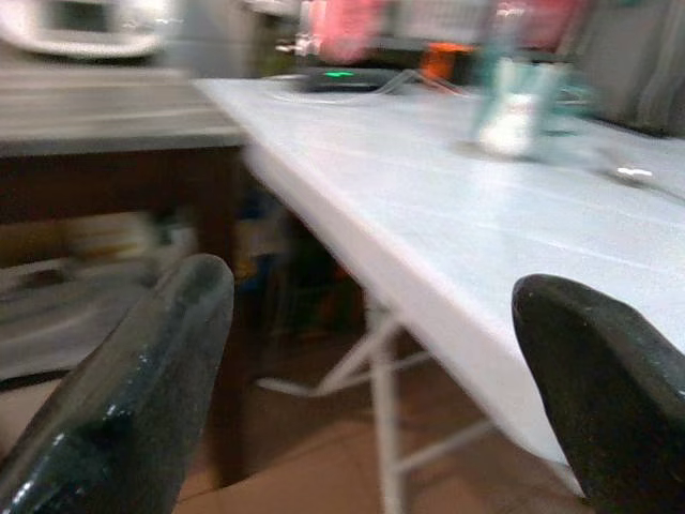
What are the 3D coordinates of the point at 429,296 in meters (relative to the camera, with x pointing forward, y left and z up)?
(0.260, -0.050, -0.024)

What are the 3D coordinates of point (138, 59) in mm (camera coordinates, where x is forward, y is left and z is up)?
(779, 375, 355)

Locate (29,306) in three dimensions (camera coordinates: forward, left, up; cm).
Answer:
(86.4, 63.6, -10.3)

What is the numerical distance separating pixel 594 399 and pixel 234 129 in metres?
0.502

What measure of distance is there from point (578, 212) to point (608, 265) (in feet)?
0.315

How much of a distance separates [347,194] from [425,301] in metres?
0.144

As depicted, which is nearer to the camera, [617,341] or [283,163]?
[617,341]

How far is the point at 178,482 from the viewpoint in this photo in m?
0.074

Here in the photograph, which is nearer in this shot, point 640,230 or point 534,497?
point 640,230

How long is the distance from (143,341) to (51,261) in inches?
39.67

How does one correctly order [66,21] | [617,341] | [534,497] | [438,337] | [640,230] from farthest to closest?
[534,497] → [66,21] → [640,230] → [438,337] → [617,341]

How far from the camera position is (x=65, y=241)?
0.930 meters

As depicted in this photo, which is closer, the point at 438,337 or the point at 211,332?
the point at 211,332

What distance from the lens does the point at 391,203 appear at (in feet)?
1.190

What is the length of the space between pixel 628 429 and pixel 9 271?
1.070 m

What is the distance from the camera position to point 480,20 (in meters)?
0.936

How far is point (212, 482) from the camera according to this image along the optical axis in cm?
86.0

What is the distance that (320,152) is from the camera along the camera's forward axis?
0.467m

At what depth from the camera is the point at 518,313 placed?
0.325 feet

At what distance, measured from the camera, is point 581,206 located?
1.314ft

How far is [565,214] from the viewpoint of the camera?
37.9cm

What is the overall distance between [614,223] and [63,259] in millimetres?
1000

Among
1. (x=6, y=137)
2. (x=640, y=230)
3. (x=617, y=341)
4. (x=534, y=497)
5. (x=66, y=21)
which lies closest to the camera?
(x=617, y=341)
